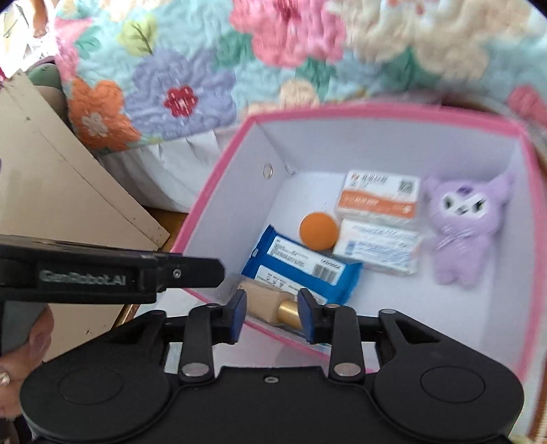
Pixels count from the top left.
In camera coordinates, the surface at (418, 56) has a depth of 5.6 inches.
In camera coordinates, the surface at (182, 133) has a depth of 13.1 inches.
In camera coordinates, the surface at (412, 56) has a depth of 5.8 inches.
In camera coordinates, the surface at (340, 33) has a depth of 6.7 inches.
